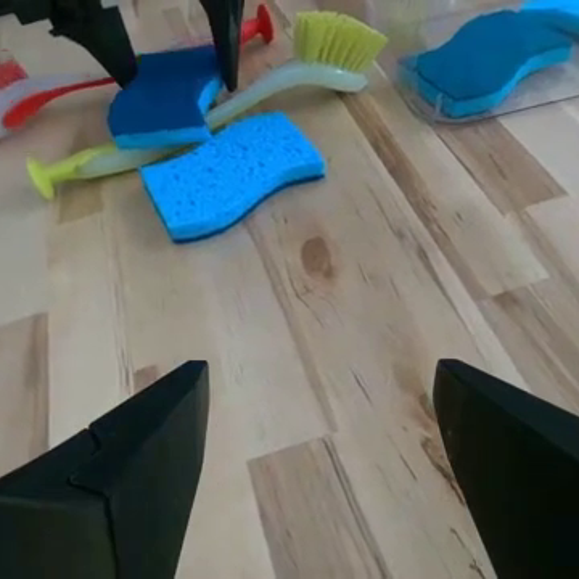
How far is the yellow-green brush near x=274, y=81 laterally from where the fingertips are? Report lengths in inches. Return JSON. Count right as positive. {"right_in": -0.6}
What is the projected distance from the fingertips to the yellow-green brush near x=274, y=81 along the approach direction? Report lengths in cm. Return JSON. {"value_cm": 29.6}
